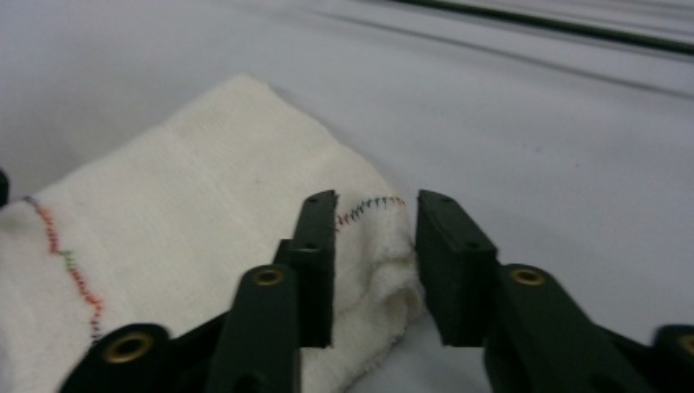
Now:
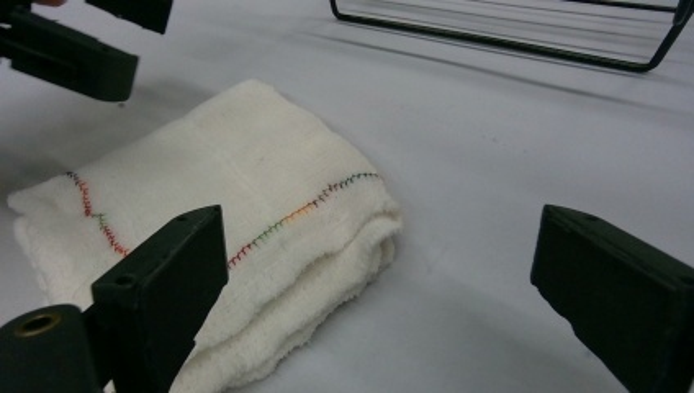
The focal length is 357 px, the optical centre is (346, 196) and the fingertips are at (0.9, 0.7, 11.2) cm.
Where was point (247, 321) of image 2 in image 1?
out of view
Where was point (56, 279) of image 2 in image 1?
[16, 337]
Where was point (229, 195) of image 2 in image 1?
[220, 231]
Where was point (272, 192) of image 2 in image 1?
[271, 227]
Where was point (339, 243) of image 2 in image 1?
[354, 296]
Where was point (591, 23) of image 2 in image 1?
out of view
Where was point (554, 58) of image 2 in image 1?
[608, 41]
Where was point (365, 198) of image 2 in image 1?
[378, 234]
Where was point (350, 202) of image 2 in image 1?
[362, 239]
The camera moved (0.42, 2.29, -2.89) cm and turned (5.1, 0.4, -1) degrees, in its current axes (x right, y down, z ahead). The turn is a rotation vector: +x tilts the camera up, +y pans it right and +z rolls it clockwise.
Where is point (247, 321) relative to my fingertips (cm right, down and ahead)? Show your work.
In image 1: out of view, so can't triangulate
Depth by eye ≈ 12.3 cm
Right of the camera = (x − centre x) × depth / focal length = (247 − 346) × 12.3 / 357 = -3.4 cm
Down from the camera = (y − centre y) × depth / focal length = (321 − 196) × 12.3 / 357 = 4.3 cm
Offset = (right, down, depth) − fingertips = (-3.4, 4.3, 12.3) − (0.9, 0.7, 11.2) = (-4.3, 3.6, 1.1) cm
Would the fingertips close on that exact spot? no
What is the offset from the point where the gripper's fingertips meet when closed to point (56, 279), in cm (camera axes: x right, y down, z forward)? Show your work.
In image 1: (16, 337)
Lens distortion: small
With the camera's turn undone = (16, 337) rotated by (-5.1, -0.4, 1) degrees = (-5, 370)
Disparity in y = 370 − 279 = 91 px
Pixels from centre = 370 − 196 = 174 px
Depth = (focal length × move down − pixels from centre × move ahead) / disparity = (357 × 2.29 − 174 × (-2.89)) / 91 = (817.53 − (-502.86)) / 91 = 1320.39 / 91 = 14.5 cm
Right of the camera = (x − centre x) × depth / focal length = (56 − 346) × 14.5 / 357 = -11.8 cm
Down from the camera = (y − centre y) × depth / focal length = (279 − 196) × 14.5 / 357 = 3.4 cm
Offset = (right, down, depth) − fingertips = (-11.8, 3.4, 14.5) − (0.9, 0.7, 11.2) = (-12.7, 2.7, 3.3) cm
Would the fingertips close on that exact spot? no
